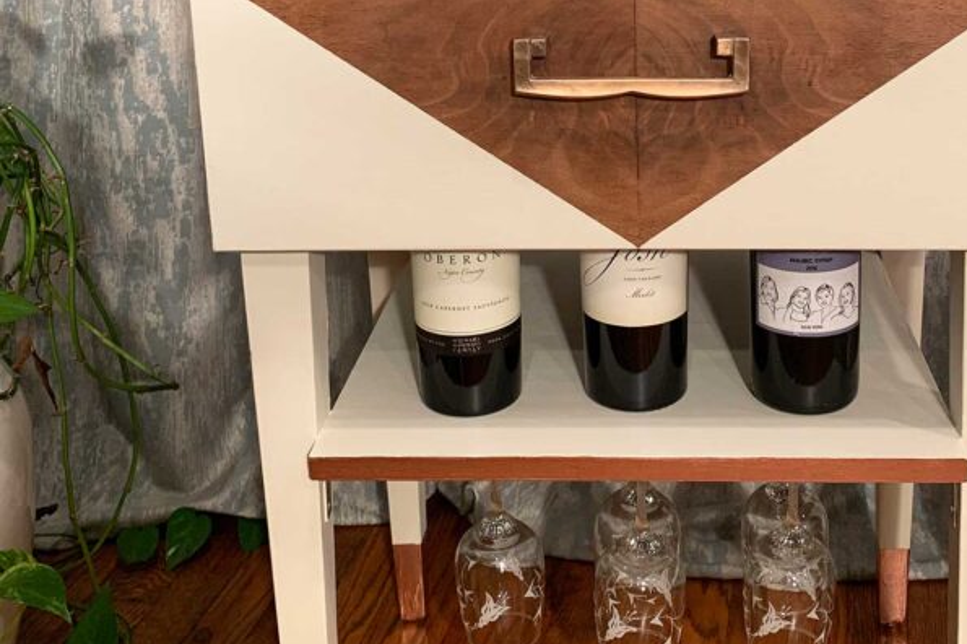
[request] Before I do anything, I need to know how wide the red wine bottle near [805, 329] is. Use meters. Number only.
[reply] 0.07
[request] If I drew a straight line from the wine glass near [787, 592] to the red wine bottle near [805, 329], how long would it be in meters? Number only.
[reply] 0.42
